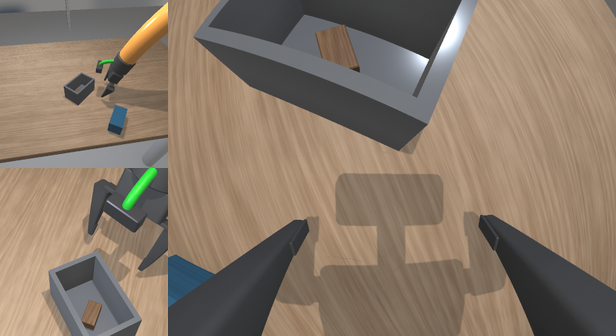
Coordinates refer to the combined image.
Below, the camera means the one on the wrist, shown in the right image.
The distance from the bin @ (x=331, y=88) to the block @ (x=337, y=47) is 6.8 cm.
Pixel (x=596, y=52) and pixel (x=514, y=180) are 26.1 cm apart.
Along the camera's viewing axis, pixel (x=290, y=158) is 14.0 cm out.
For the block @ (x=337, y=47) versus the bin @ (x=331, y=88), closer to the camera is the bin.
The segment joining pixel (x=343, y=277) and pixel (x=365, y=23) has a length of 18.1 cm.
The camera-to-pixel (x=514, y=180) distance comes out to 15.7 cm.
